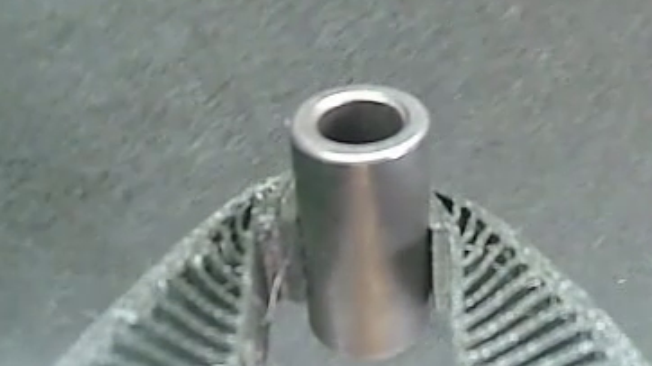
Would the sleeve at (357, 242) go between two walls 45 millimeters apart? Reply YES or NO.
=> YES
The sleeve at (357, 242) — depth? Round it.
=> Roughly 4 inches
